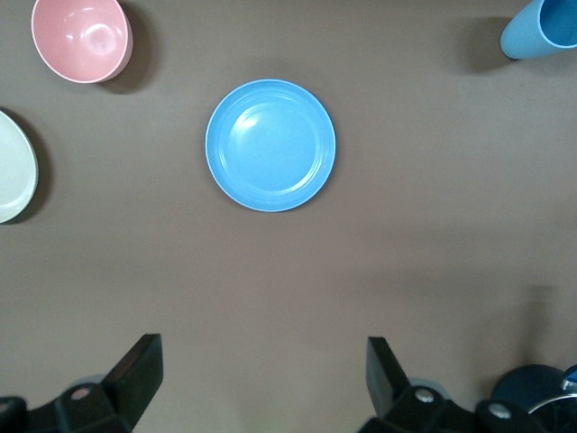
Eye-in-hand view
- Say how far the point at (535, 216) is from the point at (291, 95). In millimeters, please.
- The actual distance between the point at (535, 216) and the point at (291, 95) is close to 434 millimeters.
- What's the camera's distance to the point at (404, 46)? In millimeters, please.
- The estimated depth of the point at (404, 46) from the camera is 517 millimeters.
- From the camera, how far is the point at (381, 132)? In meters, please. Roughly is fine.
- The depth of the point at (381, 132) is 0.54 meters.
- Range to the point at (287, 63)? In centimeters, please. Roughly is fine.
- Looking through the camera, the point at (287, 63) is about 53 centimeters away.
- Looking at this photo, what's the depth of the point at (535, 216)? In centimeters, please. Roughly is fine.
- The depth of the point at (535, 216) is 56 centimeters.
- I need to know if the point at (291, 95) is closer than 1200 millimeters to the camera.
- Yep.
